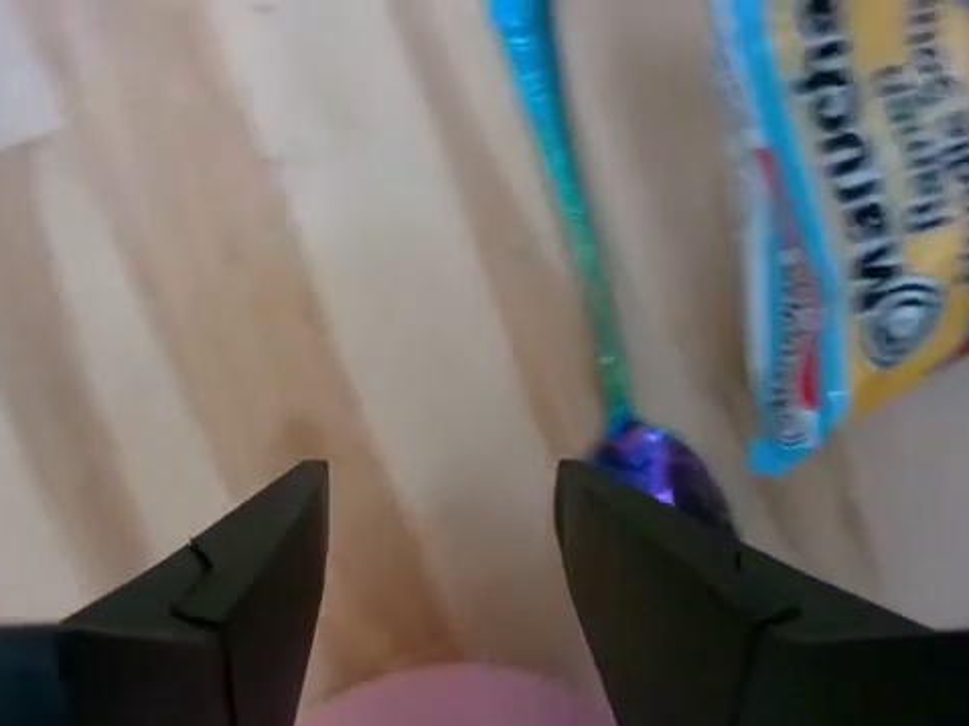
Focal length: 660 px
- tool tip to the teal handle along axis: 10 cm
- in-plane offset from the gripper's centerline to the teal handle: right by 3 cm and up by 7 cm
